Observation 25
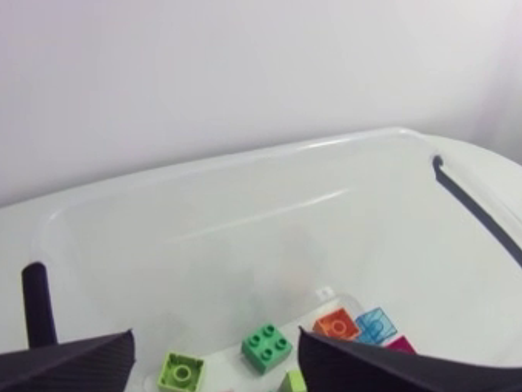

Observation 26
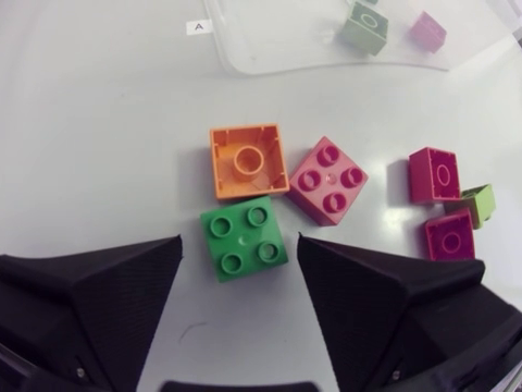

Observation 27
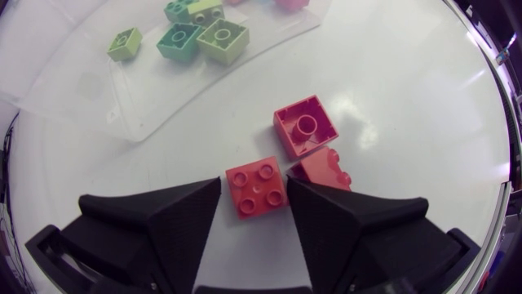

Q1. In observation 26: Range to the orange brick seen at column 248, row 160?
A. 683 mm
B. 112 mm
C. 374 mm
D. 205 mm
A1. B

